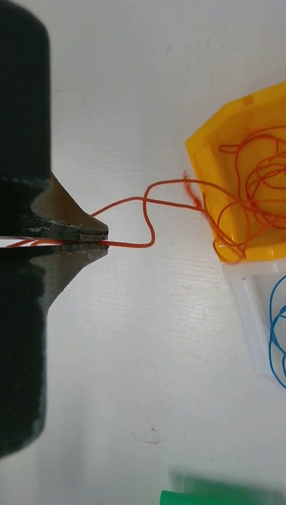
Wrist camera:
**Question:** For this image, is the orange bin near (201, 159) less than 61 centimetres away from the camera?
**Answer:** Yes

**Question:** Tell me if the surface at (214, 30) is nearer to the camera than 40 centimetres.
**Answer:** Yes

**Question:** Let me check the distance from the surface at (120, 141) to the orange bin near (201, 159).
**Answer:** 10.8 centimetres

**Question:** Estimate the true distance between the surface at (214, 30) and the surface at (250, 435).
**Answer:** 41.8 centimetres

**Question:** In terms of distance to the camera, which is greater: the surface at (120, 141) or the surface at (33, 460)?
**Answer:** The surface at (33, 460)

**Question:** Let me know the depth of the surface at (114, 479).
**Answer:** 36.8 centimetres

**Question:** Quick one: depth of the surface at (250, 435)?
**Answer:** 31.5 centimetres

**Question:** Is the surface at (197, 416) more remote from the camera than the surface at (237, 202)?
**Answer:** Yes

